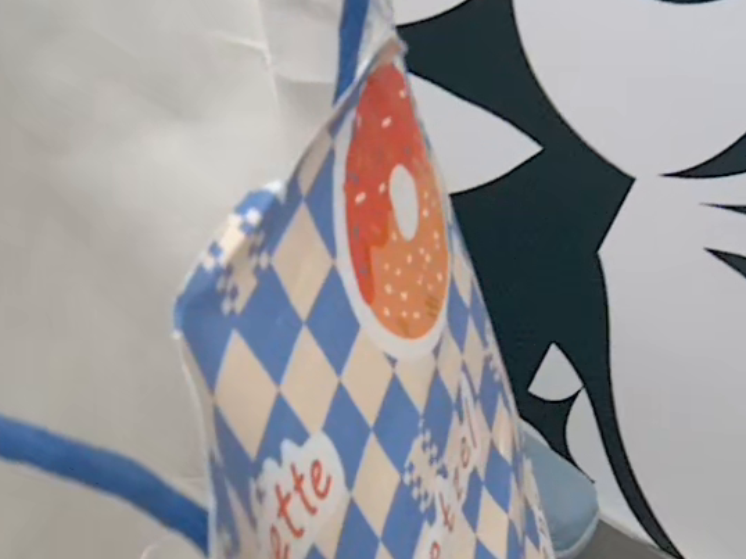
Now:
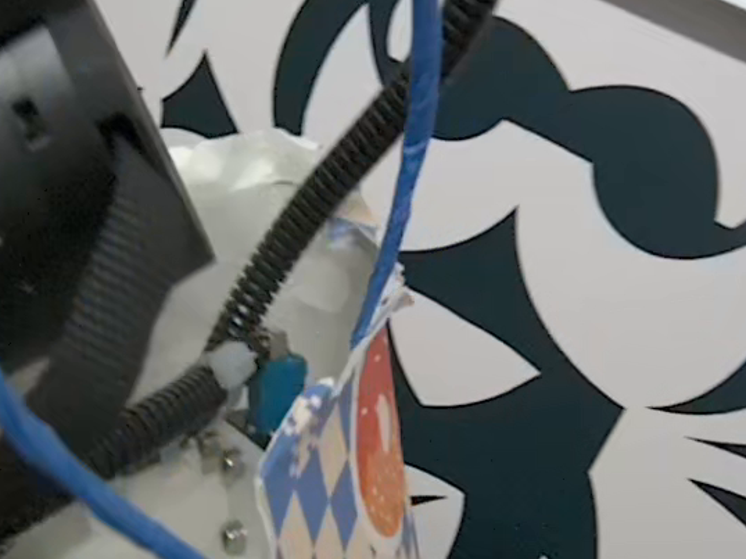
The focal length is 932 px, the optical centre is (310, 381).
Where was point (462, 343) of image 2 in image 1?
[457, 122]
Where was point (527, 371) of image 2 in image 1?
[528, 147]
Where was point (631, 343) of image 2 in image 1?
[640, 105]
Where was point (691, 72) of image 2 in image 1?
out of view
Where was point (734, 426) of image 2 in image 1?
out of view
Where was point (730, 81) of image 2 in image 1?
out of view
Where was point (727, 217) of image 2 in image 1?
out of view
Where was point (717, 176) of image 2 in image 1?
out of view
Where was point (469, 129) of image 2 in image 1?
out of view
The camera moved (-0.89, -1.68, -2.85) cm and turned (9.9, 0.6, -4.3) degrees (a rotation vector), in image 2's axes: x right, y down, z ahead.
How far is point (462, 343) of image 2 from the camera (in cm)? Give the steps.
Same point in image 1: (457, 122)
Lens distortion: small, but non-square pixels can throw off triangulation
Estimated depth ≈ 62.7 cm
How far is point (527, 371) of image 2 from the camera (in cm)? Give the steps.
Same point in image 1: (528, 147)
Lens distortion: small, but non-square pixels can throw off triangulation
Estimated depth ≈ 61.0 cm
